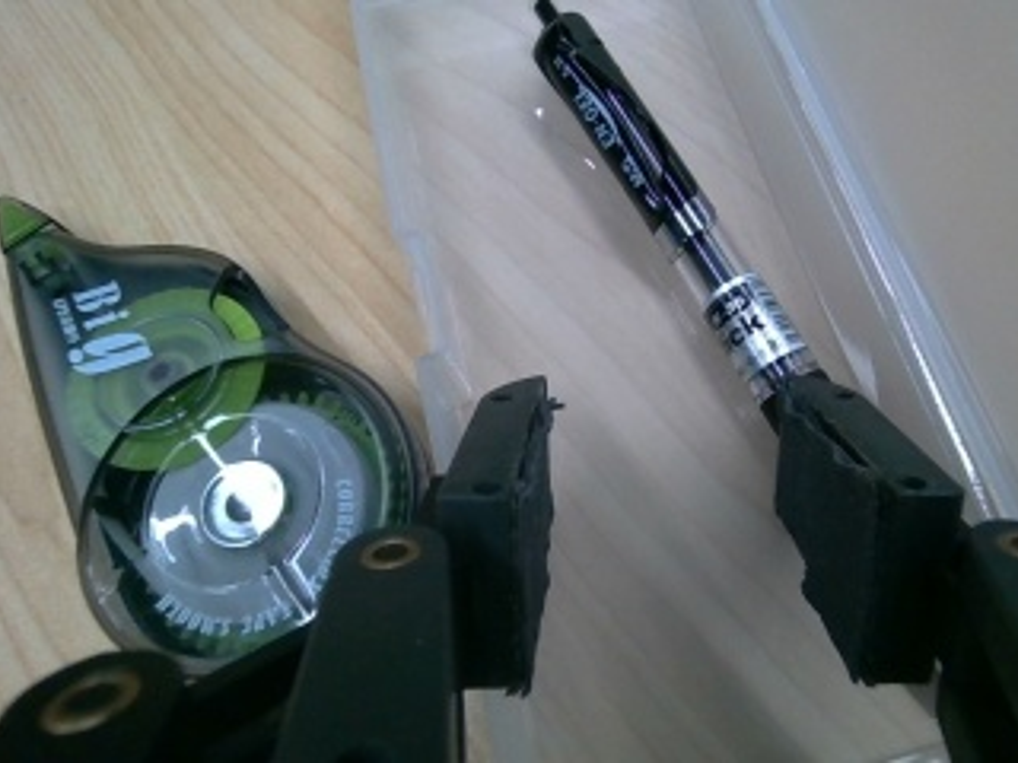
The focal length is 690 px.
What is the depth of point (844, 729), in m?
0.102
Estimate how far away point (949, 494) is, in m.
0.067
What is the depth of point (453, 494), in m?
0.069
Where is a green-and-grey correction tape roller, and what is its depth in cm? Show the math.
Position in the image: (240, 456)
Opposite edges: (52, 448), (355, 372)
Apparent size = √((355 − 52)² + (448 − 372)²) = 312 px
Real size ≈ 4.7 cm
Distance = focal length × real size / apparent size = 690 × 4.7 / 312 = 10.4 cm
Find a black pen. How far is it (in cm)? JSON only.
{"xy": [739, 309], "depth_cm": 10.4}
